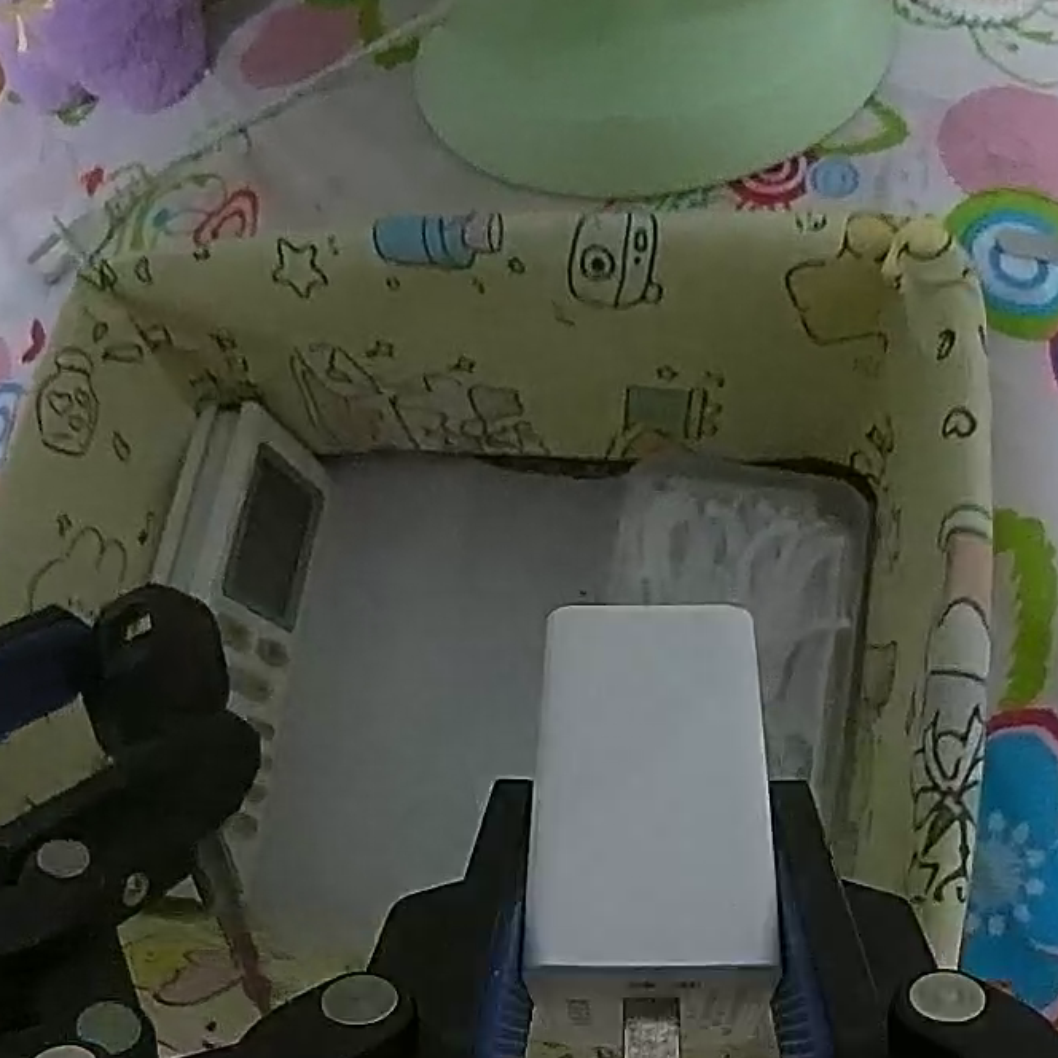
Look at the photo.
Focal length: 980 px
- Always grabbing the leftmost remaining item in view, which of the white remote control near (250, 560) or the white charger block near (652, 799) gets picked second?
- The white charger block.
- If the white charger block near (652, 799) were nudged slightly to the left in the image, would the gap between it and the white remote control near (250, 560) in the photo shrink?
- Yes.
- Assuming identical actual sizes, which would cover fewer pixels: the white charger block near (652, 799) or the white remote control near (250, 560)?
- The white remote control.
